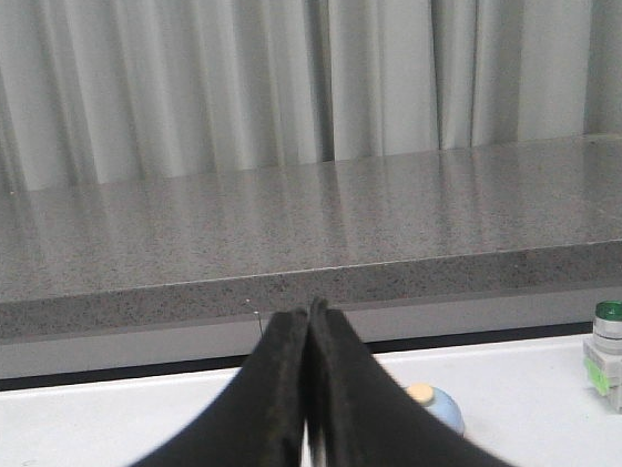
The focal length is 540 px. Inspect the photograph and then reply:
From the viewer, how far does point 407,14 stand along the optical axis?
3.344ft

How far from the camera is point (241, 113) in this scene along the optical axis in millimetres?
1068

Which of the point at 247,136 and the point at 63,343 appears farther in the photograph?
the point at 247,136

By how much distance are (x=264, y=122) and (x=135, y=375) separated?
661mm

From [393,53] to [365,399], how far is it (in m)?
1.047

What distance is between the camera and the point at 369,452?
0.066 meters

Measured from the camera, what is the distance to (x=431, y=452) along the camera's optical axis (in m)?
0.067

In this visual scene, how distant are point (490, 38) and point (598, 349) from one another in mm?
774

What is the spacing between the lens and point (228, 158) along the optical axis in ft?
3.675

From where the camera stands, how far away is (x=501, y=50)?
41.70 inches

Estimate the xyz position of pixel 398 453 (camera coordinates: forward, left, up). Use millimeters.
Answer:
(66, -10, -26)

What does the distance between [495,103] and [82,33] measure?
816mm

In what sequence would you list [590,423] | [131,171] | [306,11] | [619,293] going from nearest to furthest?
[590,423], [619,293], [306,11], [131,171]

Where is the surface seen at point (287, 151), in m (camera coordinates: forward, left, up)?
(1.126, 0.049, 0.171)

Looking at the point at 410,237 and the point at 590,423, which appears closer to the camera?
the point at 590,423

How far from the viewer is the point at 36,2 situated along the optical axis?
41.44 inches

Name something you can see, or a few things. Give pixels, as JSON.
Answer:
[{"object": "bell", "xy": [442, 407]}]

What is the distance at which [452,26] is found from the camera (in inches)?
40.63
